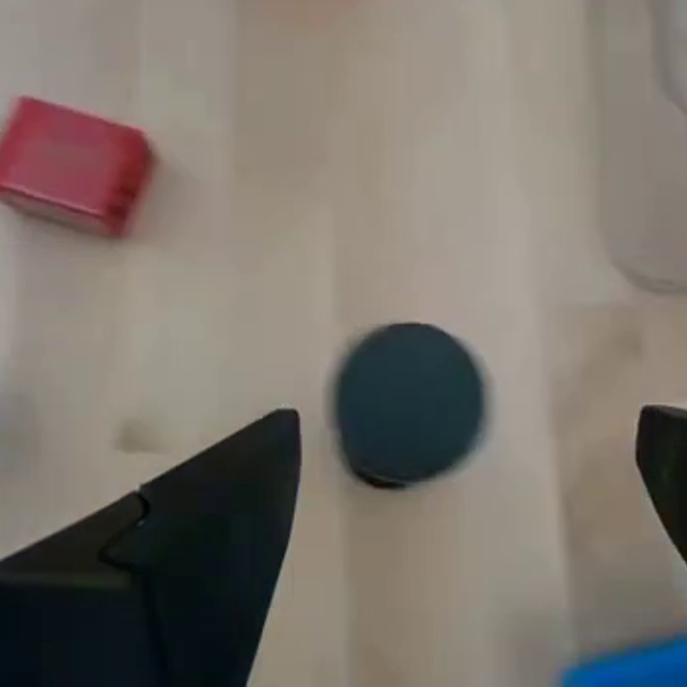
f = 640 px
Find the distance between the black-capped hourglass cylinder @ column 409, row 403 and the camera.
18 centimeters
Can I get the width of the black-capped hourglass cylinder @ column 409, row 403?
4 centimeters
